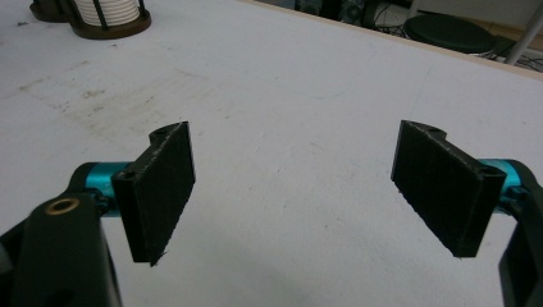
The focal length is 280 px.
depth reading for the cup holder at pixel [109, 19]: 38 cm.
the surface at [397, 32] camera range: 186 cm.
the surface at [541, 136] compared to the surface at [265, 259], nearer: The surface at [265, 259].
spatial distance the cup holder at pixel [109, 19] to the surface at [342, 14]: 155 cm.
the surface at [201, 189] camera depth: 20 cm.
